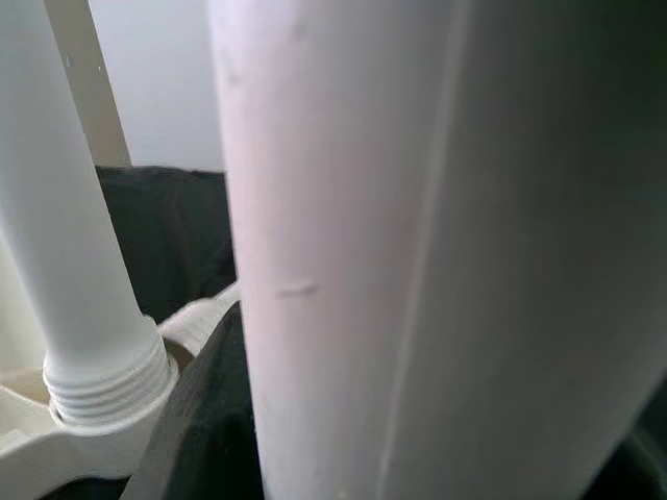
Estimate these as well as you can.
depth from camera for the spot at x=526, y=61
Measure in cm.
4.1

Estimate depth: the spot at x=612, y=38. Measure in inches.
1.6

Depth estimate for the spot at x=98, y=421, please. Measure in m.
0.191

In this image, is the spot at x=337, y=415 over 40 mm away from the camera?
Yes

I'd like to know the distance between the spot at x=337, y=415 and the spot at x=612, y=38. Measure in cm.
5.6

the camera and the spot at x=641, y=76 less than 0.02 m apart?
No

